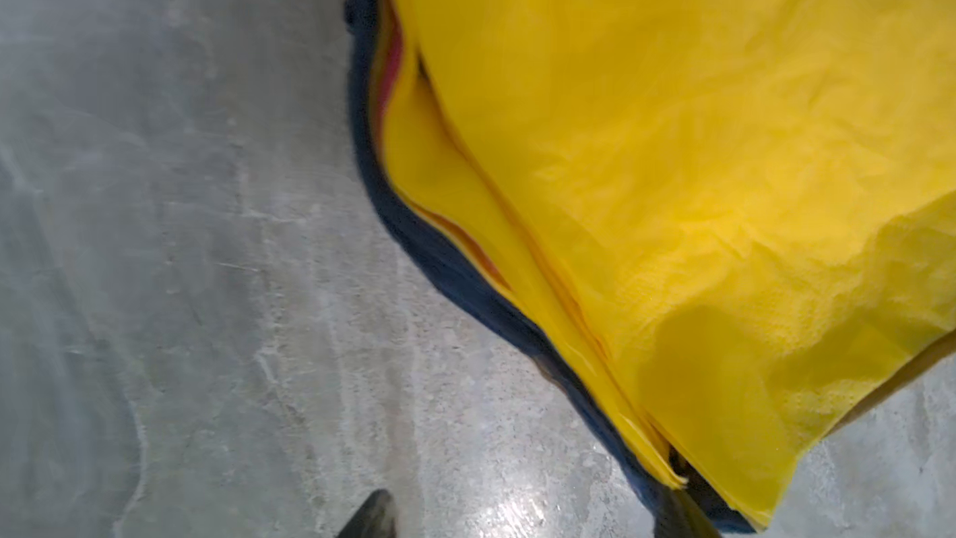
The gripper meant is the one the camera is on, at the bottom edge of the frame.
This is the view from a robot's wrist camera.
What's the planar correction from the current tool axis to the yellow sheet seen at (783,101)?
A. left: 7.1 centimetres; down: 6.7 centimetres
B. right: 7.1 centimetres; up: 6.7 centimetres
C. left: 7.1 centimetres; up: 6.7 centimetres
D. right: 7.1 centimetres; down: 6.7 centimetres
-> B.
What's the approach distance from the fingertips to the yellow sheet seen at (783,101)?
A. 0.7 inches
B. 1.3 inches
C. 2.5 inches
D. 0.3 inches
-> C.
